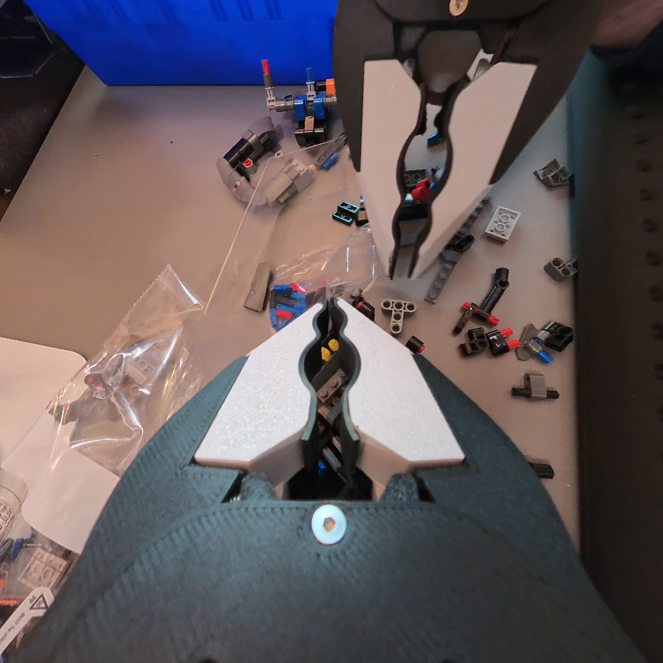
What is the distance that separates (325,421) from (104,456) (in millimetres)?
129

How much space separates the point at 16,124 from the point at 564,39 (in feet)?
1.492

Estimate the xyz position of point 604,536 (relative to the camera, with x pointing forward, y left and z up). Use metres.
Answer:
(0.136, -0.133, -0.100)

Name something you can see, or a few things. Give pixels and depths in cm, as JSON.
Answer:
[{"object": "light grey plate", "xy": [502, 222], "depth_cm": 19.7}, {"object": "T-beam", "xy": [398, 310], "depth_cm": 18.7}, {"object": "blue bin", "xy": [179, 36], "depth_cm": 24.5}, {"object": "blue-black sub-assembly", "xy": [308, 107], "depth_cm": 23.4}, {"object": "bent black beam", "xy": [491, 297], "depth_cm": 18.1}, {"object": "black perforated board", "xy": [617, 323], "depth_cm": 15.5}]

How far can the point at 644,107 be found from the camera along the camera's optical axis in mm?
184

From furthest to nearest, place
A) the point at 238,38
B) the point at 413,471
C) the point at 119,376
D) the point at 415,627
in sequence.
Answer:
the point at 238,38
the point at 119,376
the point at 413,471
the point at 415,627

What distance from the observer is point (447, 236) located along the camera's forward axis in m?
0.151

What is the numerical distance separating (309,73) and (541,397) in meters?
0.292

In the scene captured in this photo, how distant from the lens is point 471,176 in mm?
128

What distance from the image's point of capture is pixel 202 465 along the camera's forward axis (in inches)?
2.47

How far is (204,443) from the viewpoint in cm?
6.7

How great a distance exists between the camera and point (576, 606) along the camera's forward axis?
0.043m

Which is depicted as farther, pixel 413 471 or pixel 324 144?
pixel 324 144

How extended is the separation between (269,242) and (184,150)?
0.469 feet

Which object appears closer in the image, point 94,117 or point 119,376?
point 119,376

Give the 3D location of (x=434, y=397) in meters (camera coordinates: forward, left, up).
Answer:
(0.079, -0.029, -0.019)

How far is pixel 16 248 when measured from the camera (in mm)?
264

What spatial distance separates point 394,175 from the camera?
137mm
